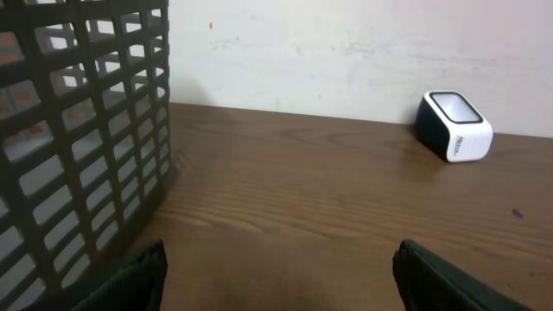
Which is nearer to us in this shot, the point at (434, 165) or the point at (144, 79)? Answer in JSON. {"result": "point at (144, 79)"}
Based on this photo, what's the distance between the point at (449, 65) and the point at (116, 20)? [inches] A rough figure will do. Answer in JSON. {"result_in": 22}
Does the camera see the point at (449, 65) at a greater distance than the point at (485, 240)? Answer in JSON. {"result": true}
Next, the distance between the point at (144, 79) and the point at (409, 174). [inches] A rough figure will do. Answer in JSON. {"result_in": 15}
